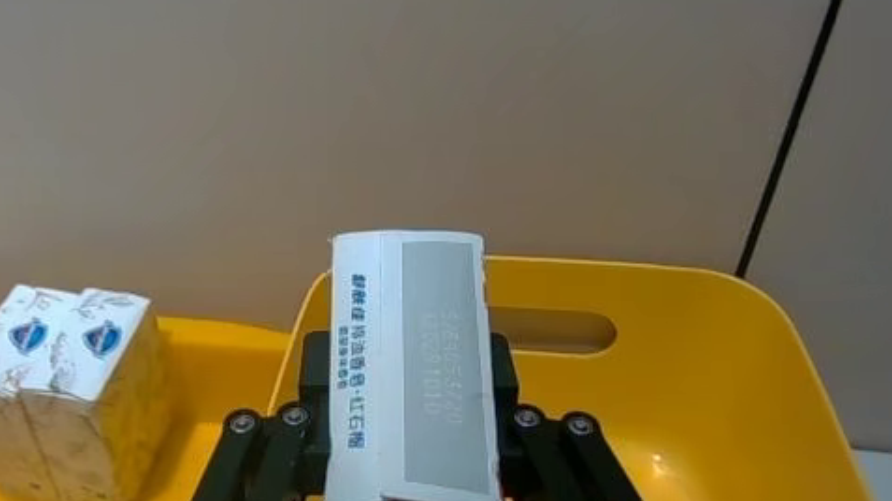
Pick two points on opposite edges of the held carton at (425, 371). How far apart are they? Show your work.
True size ≈ 3.2 cm
Opposite edges: (330, 369), (491, 373)
Apparent size = √((491 − 330)² + (373 − 369)²) = 161 px
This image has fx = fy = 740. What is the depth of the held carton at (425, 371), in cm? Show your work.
Distance from the camera = focal length × true size ÷ apparent size = 740 × 3.2 ÷ 161 = 14.7 cm
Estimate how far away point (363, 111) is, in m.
0.301
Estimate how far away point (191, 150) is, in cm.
33.0
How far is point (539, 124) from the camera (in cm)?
29.0
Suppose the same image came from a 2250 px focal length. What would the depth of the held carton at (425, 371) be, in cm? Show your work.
Distance from the camera = focal length × true size ÷ apparent size = 2250 × 3.2 ÷ 161 = 44.7 cm
